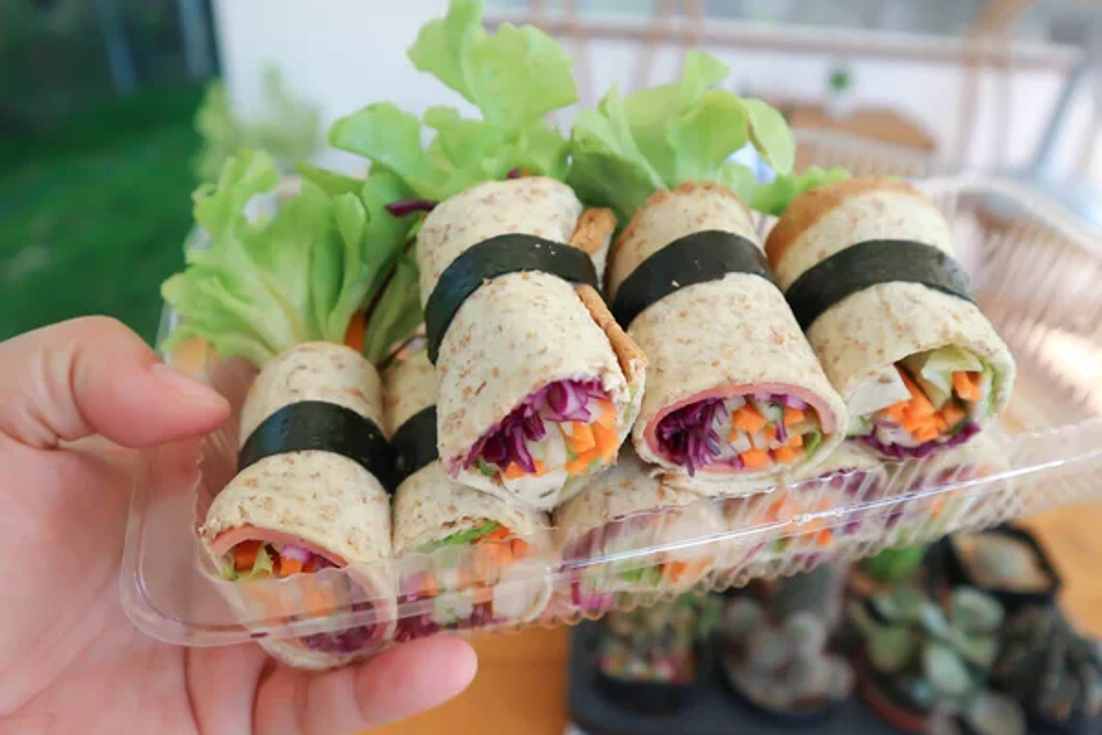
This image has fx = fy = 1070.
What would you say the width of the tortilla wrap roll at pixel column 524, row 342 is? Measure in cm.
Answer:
3.5
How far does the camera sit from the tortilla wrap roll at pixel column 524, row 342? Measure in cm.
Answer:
19.0
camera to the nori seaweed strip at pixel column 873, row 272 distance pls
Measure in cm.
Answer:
22.1
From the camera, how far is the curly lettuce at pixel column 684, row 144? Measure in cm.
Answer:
24.3
